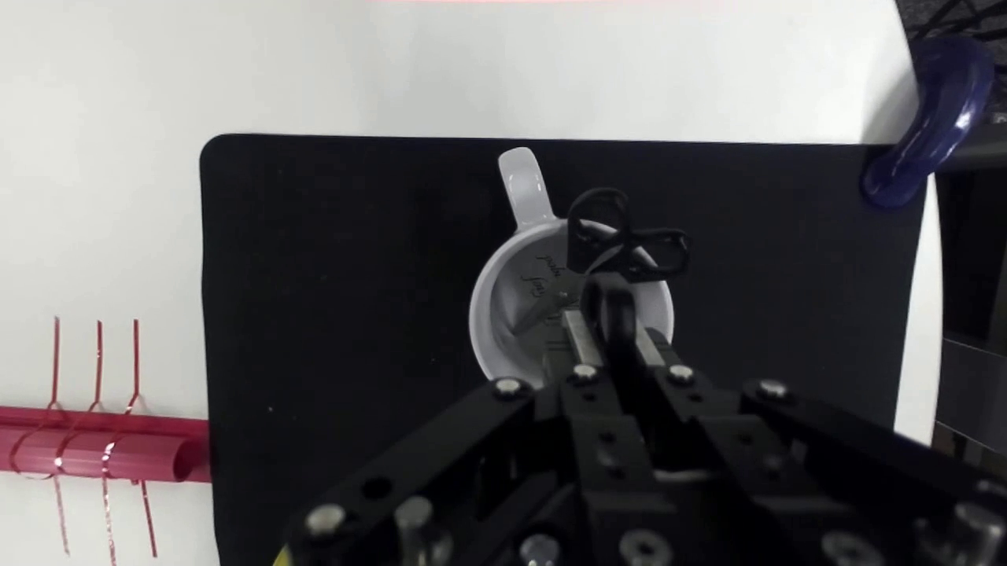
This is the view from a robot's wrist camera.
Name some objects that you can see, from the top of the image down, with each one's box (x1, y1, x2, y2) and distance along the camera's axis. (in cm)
1. black mat: [201, 135, 923, 566]; 33.5 cm
2. white mug: [469, 148, 673, 388]; 32.2 cm
3. red tube: [0, 427, 205, 482]; 33.2 cm

